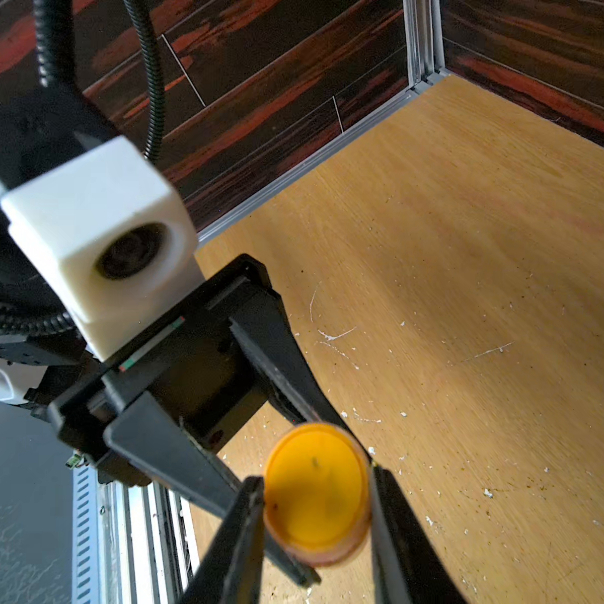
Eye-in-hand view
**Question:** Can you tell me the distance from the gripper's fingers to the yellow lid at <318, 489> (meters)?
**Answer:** 0.003 meters

